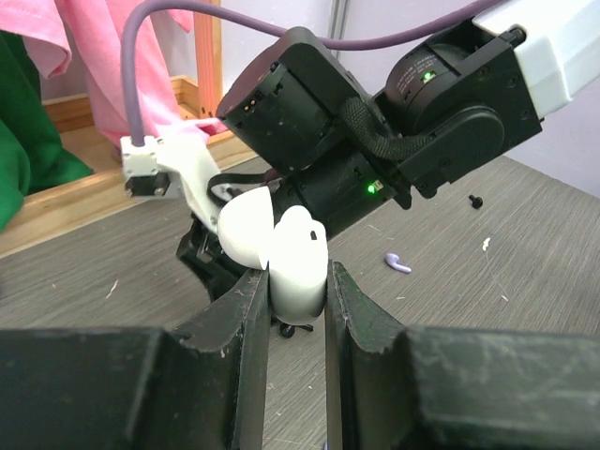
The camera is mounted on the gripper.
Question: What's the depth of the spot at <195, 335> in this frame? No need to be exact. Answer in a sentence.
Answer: Its depth is about 74 millimeters.

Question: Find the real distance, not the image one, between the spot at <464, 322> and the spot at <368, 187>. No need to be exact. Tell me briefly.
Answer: 241 millimeters or so.

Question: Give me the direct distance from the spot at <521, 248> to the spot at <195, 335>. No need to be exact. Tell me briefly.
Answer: Roughly 515 millimeters.

